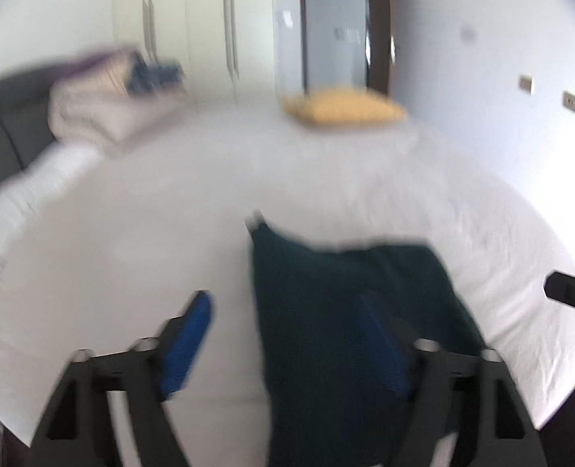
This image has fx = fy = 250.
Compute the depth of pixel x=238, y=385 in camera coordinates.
218 millimetres
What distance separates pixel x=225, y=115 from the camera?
1139 millimetres
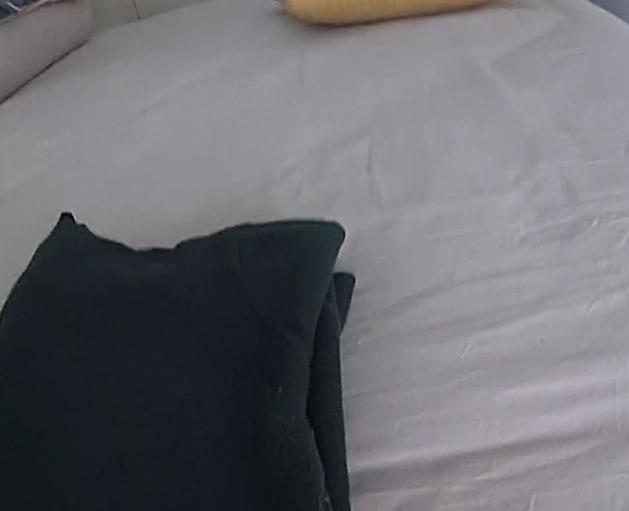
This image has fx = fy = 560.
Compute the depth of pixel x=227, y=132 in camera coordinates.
571 millimetres
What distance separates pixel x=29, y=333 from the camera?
265 millimetres
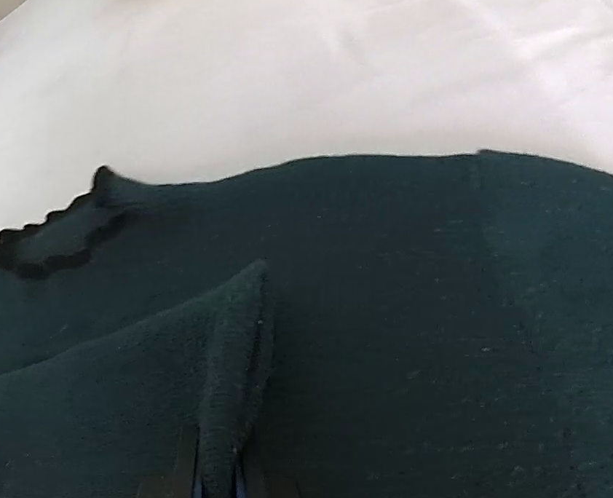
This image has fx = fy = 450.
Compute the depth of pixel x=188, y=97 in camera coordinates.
241 millimetres
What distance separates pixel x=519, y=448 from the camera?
103 millimetres
